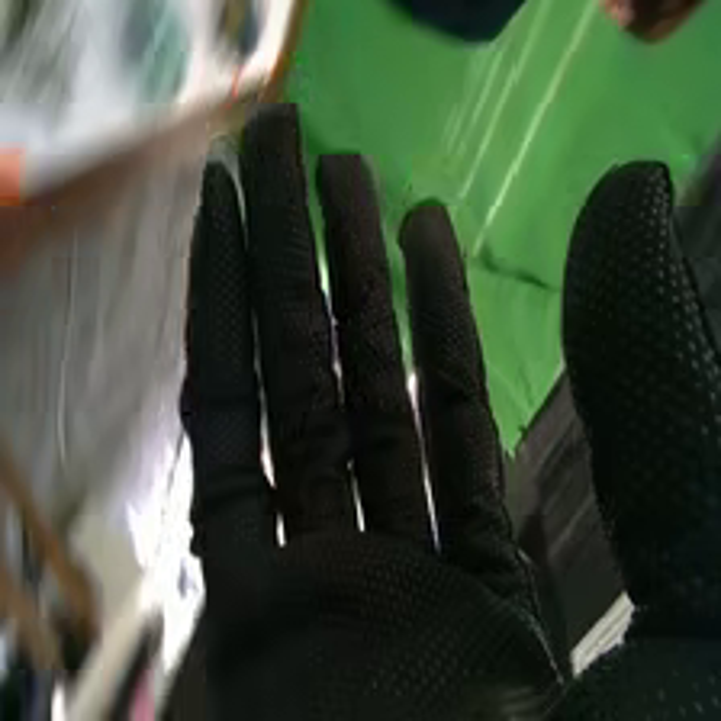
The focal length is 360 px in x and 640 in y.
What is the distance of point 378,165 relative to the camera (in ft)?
4.43

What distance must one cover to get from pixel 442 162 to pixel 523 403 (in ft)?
2.18

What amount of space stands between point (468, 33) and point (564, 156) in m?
0.69

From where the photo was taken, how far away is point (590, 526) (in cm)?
226.0

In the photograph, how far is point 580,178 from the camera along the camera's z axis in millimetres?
1286

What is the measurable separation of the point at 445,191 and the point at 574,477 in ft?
5.67

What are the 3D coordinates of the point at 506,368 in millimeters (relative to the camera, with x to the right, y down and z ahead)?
(587, 25, 1492)

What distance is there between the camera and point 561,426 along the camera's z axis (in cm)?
256.3

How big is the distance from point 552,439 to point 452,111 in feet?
6.13

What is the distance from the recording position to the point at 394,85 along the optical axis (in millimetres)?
1286

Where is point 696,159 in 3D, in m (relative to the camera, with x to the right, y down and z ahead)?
(1.104, -0.371, 1.198)

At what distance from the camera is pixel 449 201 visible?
4.431 feet

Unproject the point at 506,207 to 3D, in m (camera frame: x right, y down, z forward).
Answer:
(0.528, -0.313, 1.341)

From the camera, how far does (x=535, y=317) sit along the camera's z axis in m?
1.42

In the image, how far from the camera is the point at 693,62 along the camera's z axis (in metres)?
1.14

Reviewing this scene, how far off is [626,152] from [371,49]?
896 millimetres

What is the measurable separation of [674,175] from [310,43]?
1282 millimetres

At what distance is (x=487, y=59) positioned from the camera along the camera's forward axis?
1.23 meters
